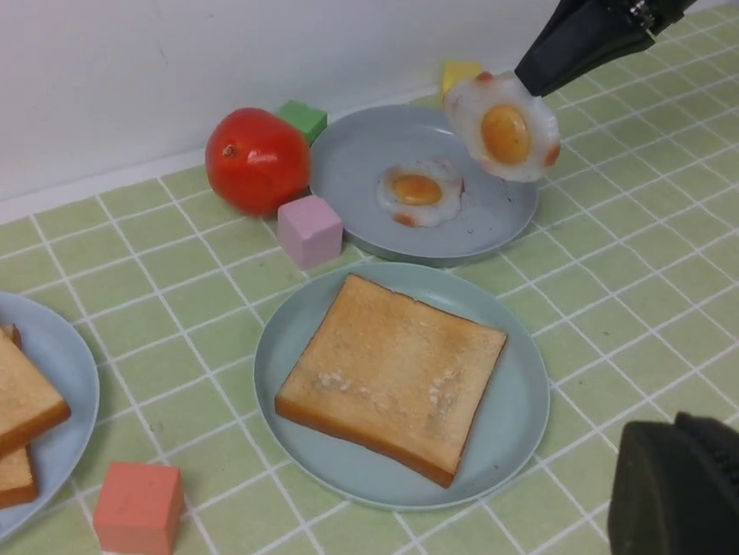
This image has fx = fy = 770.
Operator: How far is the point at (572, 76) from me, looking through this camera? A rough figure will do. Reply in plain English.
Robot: In this image, the depth of the point at (572, 76) is roughly 0.48 m.
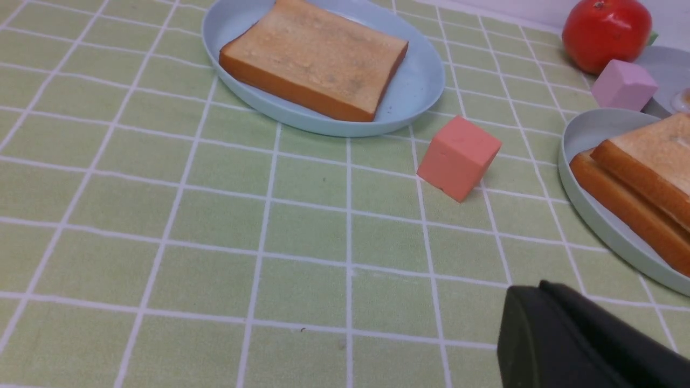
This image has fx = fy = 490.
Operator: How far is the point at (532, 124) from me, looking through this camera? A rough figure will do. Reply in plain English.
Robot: In this image, the depth of the point at (532, 124) is roughly 0.43 m.
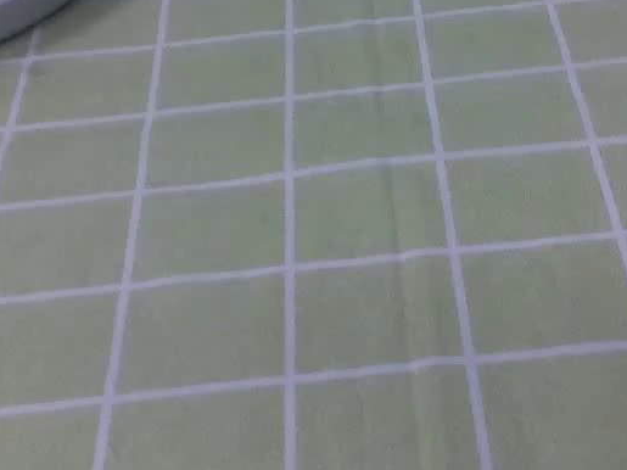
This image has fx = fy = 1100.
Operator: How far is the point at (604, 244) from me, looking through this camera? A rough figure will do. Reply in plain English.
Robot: In this image, the depth of the point at (604, 244) is roughly 0.31 m.
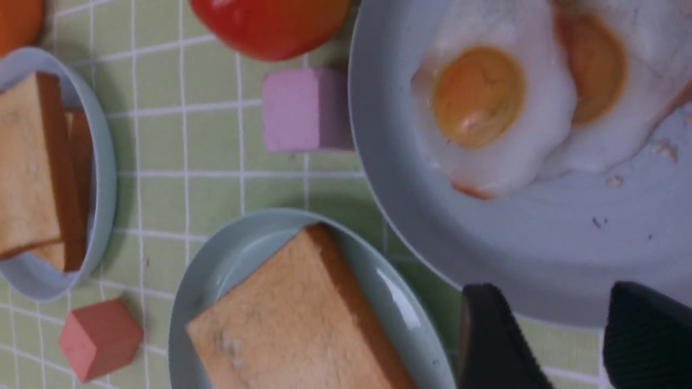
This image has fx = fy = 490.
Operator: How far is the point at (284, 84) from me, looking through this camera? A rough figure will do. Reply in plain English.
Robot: In this image, the depth of the point at (284, 84) is roughly 0.23 m.
